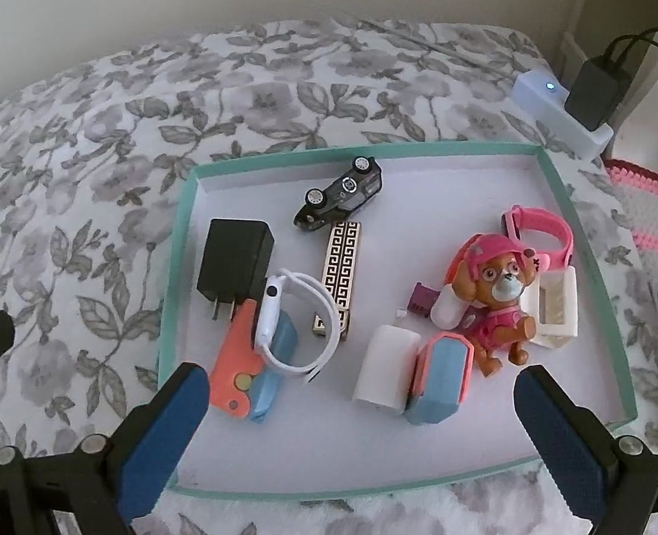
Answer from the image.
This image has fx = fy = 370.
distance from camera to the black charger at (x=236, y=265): 230 mm
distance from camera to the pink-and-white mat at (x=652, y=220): 270 mm
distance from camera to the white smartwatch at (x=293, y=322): 238 mm
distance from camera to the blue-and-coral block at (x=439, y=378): 149 mm
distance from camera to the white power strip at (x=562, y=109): 287 mm
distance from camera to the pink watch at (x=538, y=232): 255 mm
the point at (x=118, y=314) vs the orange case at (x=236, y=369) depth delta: 48 mm
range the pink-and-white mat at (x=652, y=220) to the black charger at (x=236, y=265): 395 mm
